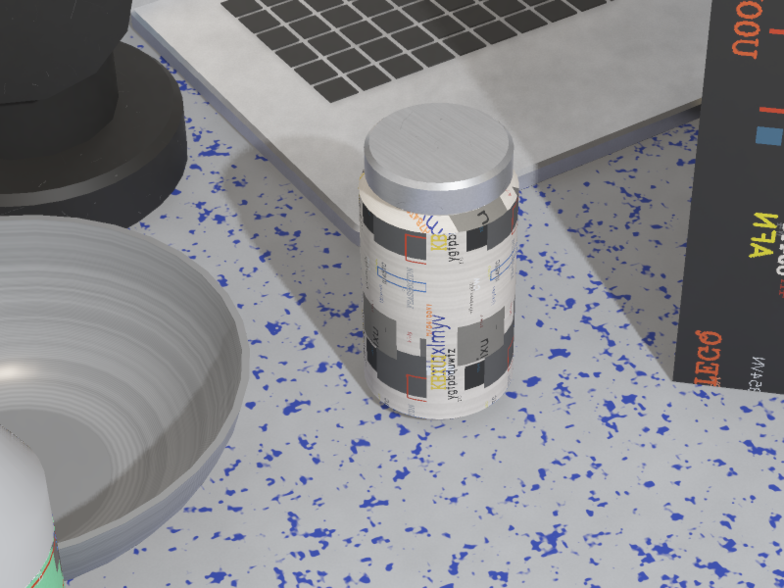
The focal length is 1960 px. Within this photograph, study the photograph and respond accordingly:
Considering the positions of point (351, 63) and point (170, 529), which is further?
point (351, 63)

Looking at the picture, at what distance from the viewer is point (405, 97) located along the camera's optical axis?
955mm

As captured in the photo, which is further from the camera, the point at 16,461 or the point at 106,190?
the point at 106,190

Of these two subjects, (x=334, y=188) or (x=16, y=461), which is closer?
(x=16, y=461)

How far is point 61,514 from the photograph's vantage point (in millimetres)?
751

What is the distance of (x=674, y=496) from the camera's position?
0.76 m

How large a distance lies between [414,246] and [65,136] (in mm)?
221

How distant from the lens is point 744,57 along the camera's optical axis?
70.7cm

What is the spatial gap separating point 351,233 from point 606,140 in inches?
5.36

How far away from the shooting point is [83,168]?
87.4 cm

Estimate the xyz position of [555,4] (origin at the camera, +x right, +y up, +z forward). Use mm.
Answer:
(85, 150, 1018)

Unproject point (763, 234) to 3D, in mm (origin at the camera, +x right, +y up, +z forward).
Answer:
(143, 23, 754)

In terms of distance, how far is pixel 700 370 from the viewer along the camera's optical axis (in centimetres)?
80.3

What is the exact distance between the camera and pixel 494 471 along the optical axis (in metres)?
0.77

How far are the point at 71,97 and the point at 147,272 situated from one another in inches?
4.60

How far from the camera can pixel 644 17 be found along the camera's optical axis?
1009mm

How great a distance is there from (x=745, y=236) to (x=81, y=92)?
0.31 metres
